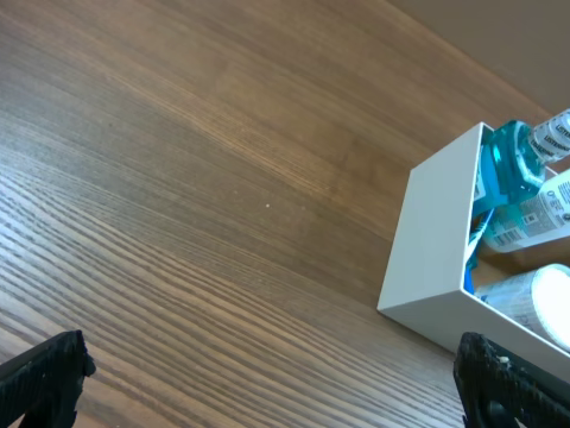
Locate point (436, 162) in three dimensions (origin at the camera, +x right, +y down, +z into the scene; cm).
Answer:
(16.1, -5.5, 41.5)

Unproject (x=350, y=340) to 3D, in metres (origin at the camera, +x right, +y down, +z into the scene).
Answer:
(0.059, 0.114, 0.348)

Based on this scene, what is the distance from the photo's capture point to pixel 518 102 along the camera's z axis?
0.62 meters

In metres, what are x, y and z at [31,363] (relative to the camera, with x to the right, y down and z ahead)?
(-0.050, 0.029, 0.073)

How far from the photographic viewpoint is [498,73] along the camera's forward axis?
0.62 meters

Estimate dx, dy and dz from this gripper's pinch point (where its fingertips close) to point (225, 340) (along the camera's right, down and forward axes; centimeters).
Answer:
(-4.4, 6.7, 21.0)

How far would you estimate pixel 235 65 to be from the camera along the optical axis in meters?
0.42

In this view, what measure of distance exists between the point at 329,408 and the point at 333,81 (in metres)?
0.35

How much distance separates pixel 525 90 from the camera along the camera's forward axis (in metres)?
0.64

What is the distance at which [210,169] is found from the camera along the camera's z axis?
356 mm

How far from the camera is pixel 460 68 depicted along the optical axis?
0.59 m

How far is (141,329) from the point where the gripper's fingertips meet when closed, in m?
0.22

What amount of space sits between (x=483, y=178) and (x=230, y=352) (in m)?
0.27

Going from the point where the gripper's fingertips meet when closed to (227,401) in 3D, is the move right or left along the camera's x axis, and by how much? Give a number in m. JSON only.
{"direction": "left", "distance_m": 0.040}

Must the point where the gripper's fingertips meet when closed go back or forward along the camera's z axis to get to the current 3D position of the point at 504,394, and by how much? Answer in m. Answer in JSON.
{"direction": "back", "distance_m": 0.018}

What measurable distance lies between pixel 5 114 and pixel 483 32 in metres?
0.62

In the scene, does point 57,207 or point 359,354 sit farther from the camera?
point 359,354

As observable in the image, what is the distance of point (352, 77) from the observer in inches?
19.05

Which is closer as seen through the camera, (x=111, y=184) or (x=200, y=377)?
(x=200, y=377)

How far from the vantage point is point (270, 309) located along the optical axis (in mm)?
329

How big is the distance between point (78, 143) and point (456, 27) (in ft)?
1.82

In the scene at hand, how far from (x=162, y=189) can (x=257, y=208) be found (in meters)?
0.09

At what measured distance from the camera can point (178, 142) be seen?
354 mm

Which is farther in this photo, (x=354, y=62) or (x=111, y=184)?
(x=354, y=62)

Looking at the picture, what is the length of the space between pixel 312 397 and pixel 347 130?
0.28 meters

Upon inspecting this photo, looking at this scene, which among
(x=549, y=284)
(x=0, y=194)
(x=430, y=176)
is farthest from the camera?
(x=430, y=176)

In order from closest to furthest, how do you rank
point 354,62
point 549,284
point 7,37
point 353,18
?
point 7,37, point 549,284, point 354,62, point 353,18
